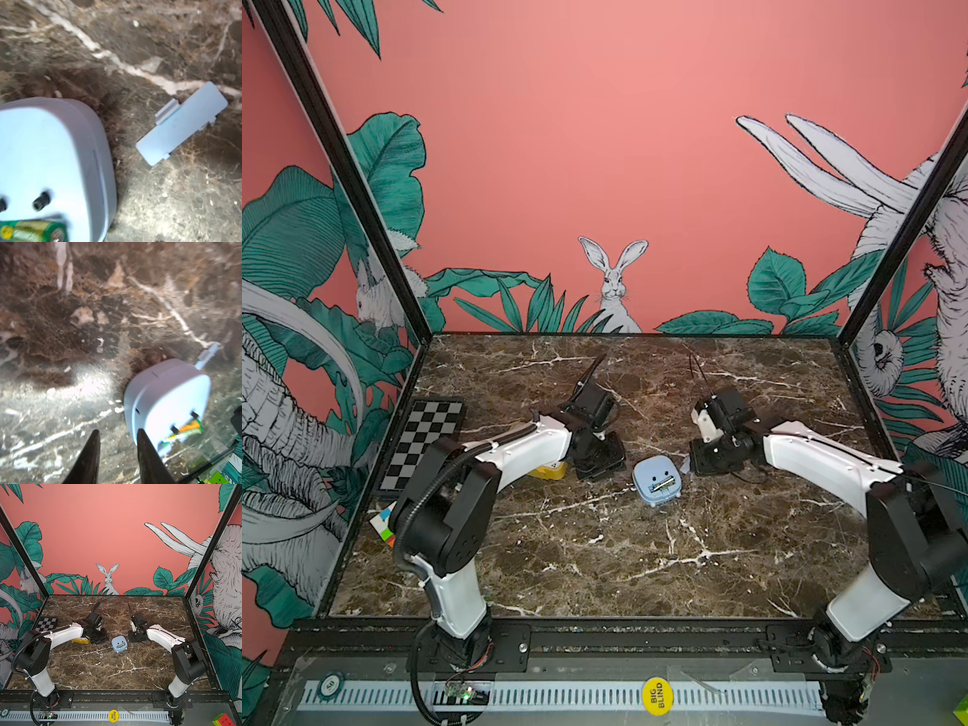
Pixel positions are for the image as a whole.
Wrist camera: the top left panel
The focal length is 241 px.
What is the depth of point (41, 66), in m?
0.16
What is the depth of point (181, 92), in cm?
14.1
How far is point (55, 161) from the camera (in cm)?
12.4
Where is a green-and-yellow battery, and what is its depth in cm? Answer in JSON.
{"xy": [29, 236], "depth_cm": 12.6}
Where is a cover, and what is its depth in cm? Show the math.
Position in the image: (181, 121)
Endpoints: (139, 151), (219, 90)
Size in pixels = sqrt((219 - 139)^2 + (151 - 90)^2) = 101 px
True size: about 5.8 cm
Depth = focal length * true size / size in pixels = 241 * 5.8 / 101 = 13.8 cm
